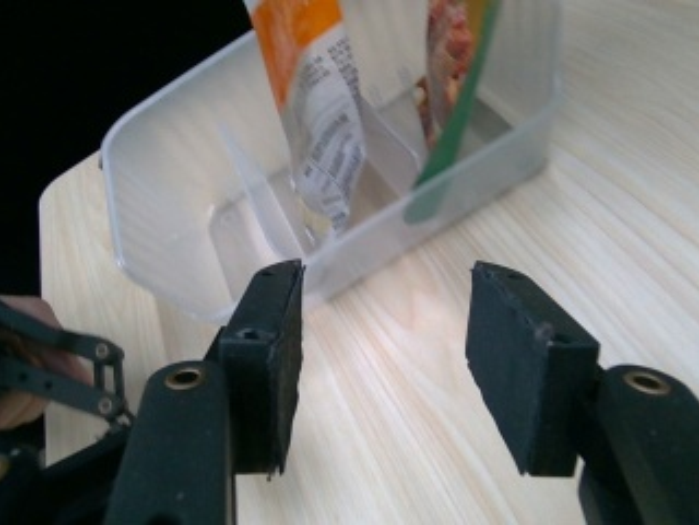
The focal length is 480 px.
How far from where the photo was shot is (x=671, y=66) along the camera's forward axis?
28.3 centimetres

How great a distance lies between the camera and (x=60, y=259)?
39.5 centimetres

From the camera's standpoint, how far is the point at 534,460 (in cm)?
7.7

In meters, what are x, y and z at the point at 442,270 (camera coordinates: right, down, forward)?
(0.052, 0.004, 0.266)

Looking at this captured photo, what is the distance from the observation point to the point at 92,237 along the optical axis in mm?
396

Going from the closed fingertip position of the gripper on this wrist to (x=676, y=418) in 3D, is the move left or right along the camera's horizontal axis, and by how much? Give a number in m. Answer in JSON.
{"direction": "right", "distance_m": 0.035}

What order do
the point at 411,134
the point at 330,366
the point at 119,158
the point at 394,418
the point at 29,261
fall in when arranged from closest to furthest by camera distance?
the point at 394,418 < the point at 330,366 < the point at 119,158 < the point at 411,134 < the point at 29,261

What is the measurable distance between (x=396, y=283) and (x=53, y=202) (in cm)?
36.3

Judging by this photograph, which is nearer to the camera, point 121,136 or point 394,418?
point 394,418

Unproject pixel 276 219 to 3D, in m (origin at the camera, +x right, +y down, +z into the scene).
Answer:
(-0.051, -0.030, 0.331)

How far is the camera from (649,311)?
0.712 ft

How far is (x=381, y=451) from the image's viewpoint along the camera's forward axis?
226 mm

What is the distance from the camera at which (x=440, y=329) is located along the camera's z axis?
24.8cm

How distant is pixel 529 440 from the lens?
7.6 centimetres

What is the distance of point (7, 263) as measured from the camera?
1.03m

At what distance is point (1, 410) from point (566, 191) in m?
0.30

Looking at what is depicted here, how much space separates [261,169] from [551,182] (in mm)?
198

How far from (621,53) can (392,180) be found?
165mm

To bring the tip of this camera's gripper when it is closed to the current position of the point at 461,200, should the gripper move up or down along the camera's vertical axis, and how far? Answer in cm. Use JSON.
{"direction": "up", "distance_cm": 4.2}

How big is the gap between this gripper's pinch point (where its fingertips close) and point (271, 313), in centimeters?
3.9

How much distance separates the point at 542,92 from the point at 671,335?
136 mm

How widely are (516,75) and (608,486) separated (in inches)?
10.06

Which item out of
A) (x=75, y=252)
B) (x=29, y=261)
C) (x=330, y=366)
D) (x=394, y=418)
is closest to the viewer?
(x=394, y=418)

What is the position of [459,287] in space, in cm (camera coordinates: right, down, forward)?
(5.9, 1.3, 25.6)

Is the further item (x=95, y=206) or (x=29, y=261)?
(x=29, y=261)

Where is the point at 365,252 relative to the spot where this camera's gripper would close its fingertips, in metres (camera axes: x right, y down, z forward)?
(0.002, -0.014, 0.143)

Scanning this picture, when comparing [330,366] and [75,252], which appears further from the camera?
[75,252]
